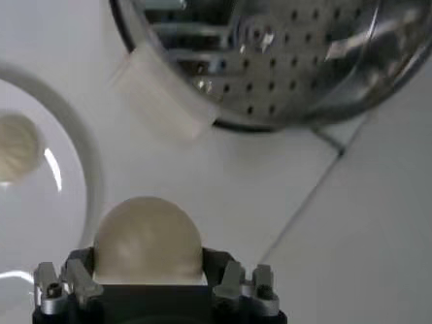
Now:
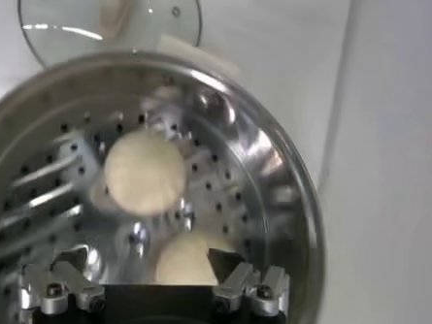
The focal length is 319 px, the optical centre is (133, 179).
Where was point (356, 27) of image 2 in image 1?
out of view
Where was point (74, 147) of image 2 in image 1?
out of view
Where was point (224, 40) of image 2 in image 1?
out of view
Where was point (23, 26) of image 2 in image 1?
out of view
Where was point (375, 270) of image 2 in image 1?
[404, 174]
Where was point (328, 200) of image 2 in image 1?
[399, 93]
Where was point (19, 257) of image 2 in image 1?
out of view
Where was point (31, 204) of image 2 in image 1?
out of view
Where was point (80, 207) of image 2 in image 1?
out of view
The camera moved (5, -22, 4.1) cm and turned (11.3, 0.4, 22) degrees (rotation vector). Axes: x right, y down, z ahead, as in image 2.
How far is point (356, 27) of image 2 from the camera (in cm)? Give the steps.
In image 1: out of view, so can't triangulate
Depth by eye ≈ 56.5 cm
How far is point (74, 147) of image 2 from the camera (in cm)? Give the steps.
In image 1: out of view, so can't triangulate
Depth by eye ≈ 30.7 cm
